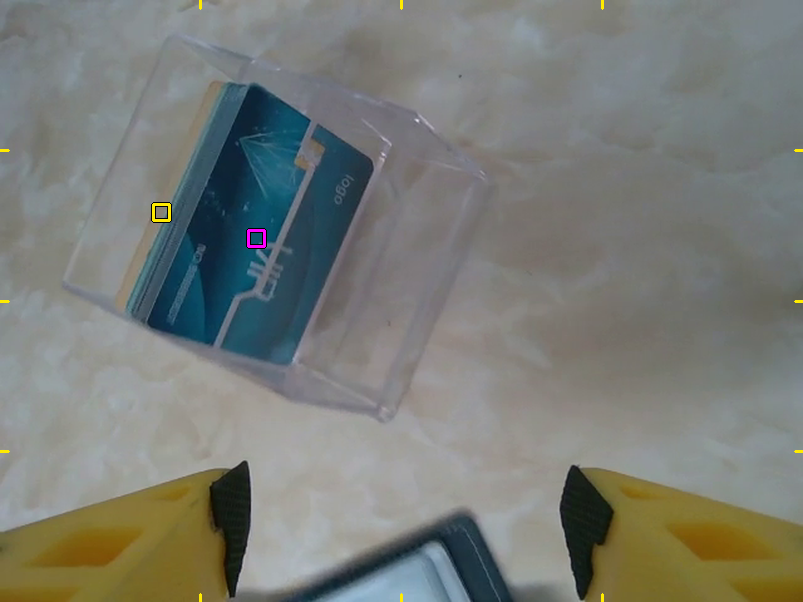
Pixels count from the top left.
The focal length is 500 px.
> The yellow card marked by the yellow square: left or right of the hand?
left
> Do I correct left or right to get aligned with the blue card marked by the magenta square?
left
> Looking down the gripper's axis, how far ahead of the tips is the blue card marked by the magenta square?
93 mm
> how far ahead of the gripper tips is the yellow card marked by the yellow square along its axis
92 mm
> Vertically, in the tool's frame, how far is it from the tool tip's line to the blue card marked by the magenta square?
up: 20 mm
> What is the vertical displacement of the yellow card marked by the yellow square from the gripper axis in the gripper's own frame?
up: 30 mm
